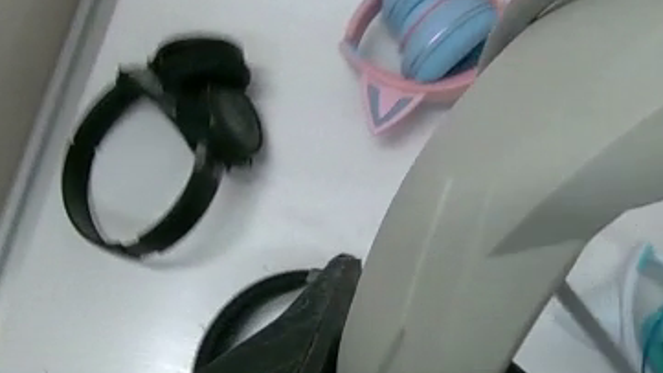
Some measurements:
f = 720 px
Input: Sliding the black headphones near column 197, row 79 toward the ear cup near column 449, row 28? Push it right or left, as the camera sees it?
Output: right
Input: If the black headphones near column 197, row 79 and the ear cup near column 449, row 28 were moved into a crowded drawer, which would need the larger clear patch, the black headphones near column 197, row 79 or the ear cup near column 449, row 28?
Output: the black headphones
Input: Which way in the image should the ear cup near column 449, row 28 be dragged so it ends up nearer the black headphones near column 197, row 79, right or left?
Output: left
